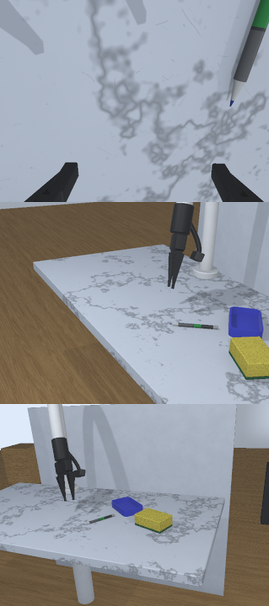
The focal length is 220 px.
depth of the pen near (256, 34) 14.9 cm
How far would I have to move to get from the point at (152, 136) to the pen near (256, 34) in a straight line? 10.4 cm
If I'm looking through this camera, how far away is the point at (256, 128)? 20.0 cm
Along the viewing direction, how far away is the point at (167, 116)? 16.7 cm
